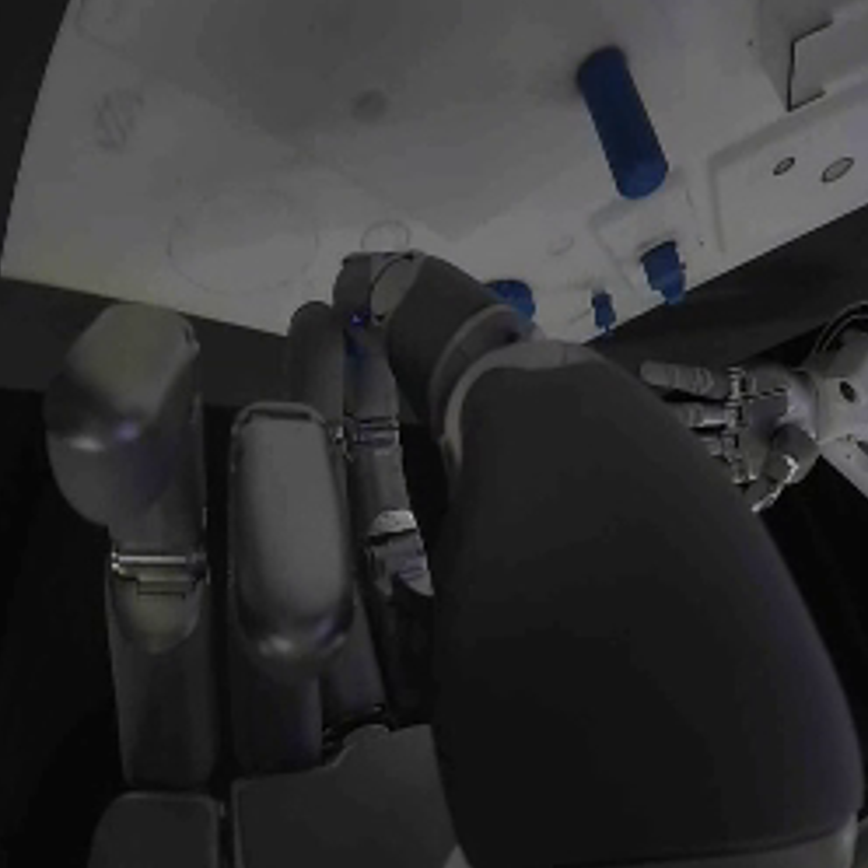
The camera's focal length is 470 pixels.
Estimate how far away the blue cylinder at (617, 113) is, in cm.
12.2
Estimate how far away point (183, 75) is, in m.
0.088
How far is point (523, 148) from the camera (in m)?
0.152
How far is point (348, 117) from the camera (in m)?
0.120
